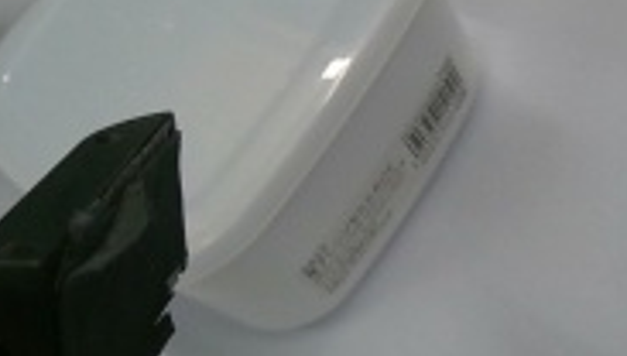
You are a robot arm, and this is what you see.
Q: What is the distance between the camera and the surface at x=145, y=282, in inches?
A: 3.5 inches.
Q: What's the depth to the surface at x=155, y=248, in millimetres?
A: It's about 92 millimetres away.
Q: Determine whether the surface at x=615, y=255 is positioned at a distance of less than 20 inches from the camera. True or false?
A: True.
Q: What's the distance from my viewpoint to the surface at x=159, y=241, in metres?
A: About 0.093 metres from the camera.
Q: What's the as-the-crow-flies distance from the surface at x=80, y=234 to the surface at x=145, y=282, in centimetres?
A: Approximately 1.6 centimetres.
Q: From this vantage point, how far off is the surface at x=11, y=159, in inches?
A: Roughly 8.1 inches from the viewpoint.
